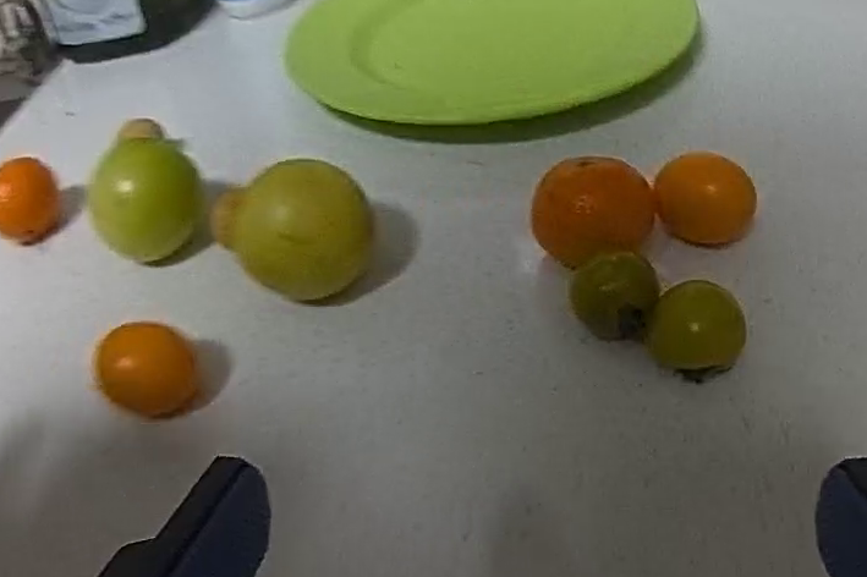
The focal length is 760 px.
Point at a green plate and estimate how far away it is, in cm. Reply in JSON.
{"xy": [467, 33], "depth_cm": 40.9}
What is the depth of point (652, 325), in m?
0.227
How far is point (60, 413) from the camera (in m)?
0.230
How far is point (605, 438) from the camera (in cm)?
21.7
